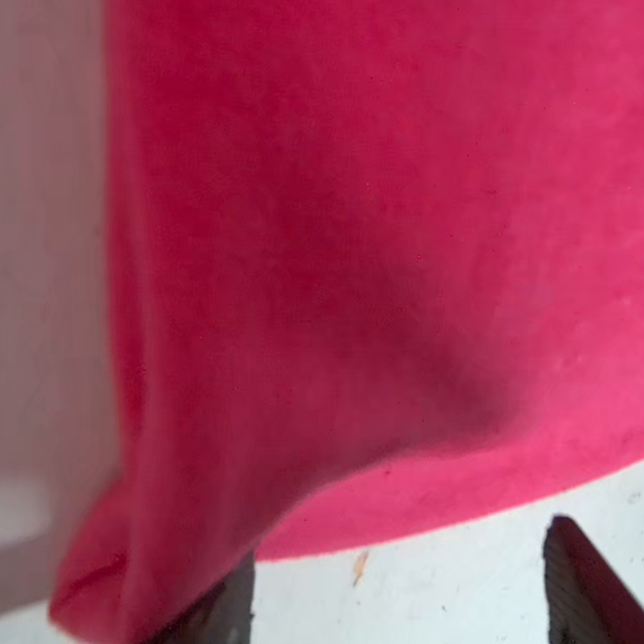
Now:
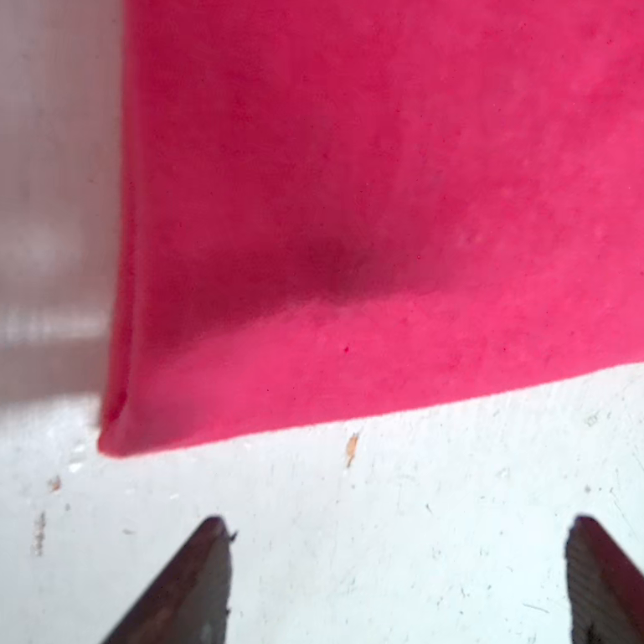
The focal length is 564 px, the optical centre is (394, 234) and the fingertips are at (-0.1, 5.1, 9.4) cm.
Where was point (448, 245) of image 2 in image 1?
[543, 372]
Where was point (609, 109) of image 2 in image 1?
out of view
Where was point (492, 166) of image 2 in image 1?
[612, 275]
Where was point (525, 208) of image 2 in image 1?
[641, 316]
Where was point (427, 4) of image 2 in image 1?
[560, 78]
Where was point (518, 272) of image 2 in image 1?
[618, 383]
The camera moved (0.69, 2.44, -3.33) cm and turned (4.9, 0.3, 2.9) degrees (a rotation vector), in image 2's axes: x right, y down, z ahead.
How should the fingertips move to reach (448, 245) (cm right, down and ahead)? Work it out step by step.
Match in image 1: (543, 372)
Lens distortion: small
With the camera's turn undone = (543, 372) rotated by (-4.9, -0.3, -2.9) degrees = (552, 416)
Parallax in y = 416 - 245 = 171 px
Pixels from centre = 416 - 234 = 182 px
Depth = (focal length * move down - pixels from centre * move ahead) / parallax = (564 * 2.44 - 182 * (-3.33)) / 171 = (1376.16 - (-606.06)) / 171 = 1982.22 / 171 = 11.6 cm
Right of the camera = (x - centre x) * depth / focal length = (448 - 394) * 11.6 / 564 = 1.1 cm
Down from the camera = (y - centre y) * depth / focal length = (245 - 234) * 11.6 / 564 = 0.2 cm
Offset = (right, down, depth) - fingertips = (1.1, 0.2, 11.6) - (-0.1, 5.1, 9.4) = (1.2, -4.9, 2.2) cm
Between the fingers? no
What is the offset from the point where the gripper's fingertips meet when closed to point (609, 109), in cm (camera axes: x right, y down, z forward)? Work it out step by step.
Match in image 1: out of view, so can't triangulate
Depth ≈ 12.8 cm
Right of the camera = (x - centre x) * depth / focal length = (609 - 394) * 12.8 / 564 = 4.9 cm
Down from the camera = (y - centre y) * depth / focal length = (109 - 234) * 12.8 / 564 = -2.8 cm
Offset = (right, down, depth) - fingertips = (4.9, -2.8, 12.8) - (-0.1, 5.1, 9.4) = (5.0, -7.9, 3.4) cm
Between the fingers? no
